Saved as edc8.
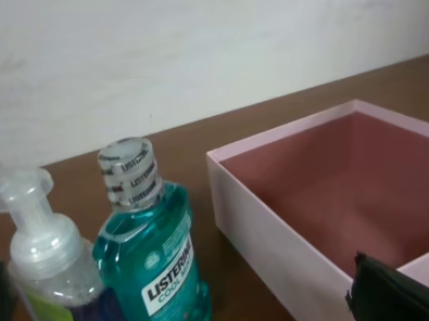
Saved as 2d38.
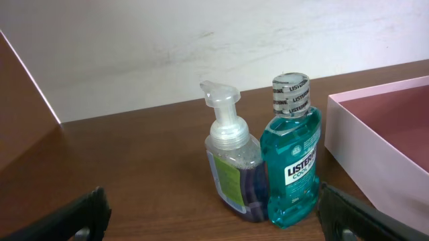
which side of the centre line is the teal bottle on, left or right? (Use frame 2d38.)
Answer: right
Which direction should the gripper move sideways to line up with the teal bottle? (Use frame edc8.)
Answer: left
